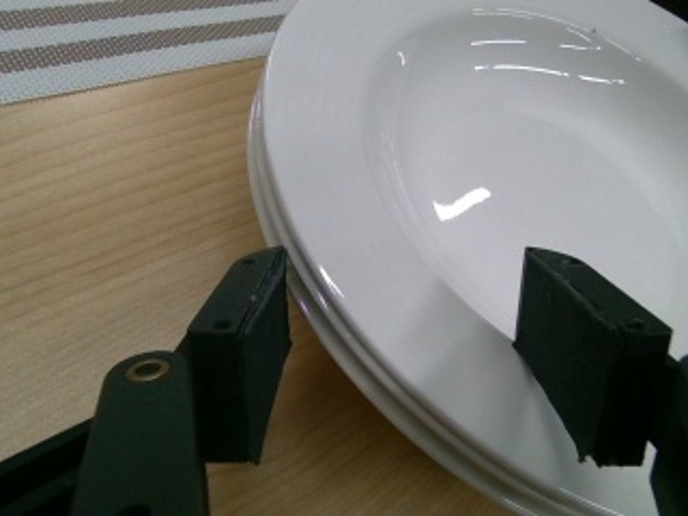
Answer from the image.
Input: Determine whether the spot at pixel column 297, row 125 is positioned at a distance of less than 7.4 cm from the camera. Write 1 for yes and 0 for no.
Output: 0
